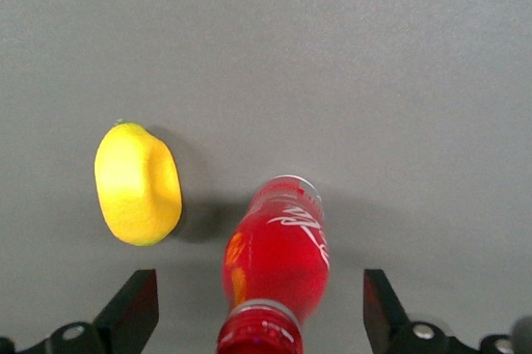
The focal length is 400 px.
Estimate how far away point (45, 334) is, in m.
0.31
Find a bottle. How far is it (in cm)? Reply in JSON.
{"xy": [276, 254], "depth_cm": 15.5}
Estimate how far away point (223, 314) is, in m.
0.30
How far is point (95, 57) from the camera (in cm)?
28.9
